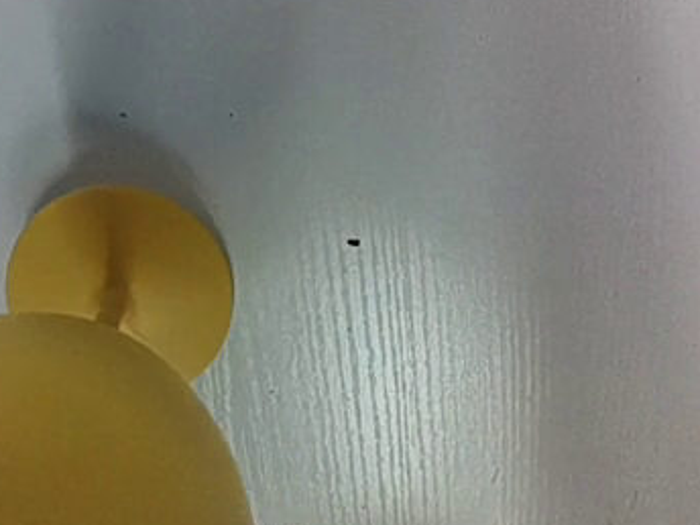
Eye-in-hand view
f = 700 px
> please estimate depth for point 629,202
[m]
Somewhere near 0.21m.
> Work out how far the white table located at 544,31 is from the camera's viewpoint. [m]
0.20m, roughly.
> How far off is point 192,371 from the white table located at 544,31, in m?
Roughly 0.15m in a straight line.
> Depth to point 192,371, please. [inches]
The camera is 9in from point 192,371.
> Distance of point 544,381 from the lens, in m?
Approximately 0.23m.
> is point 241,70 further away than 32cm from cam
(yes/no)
No.
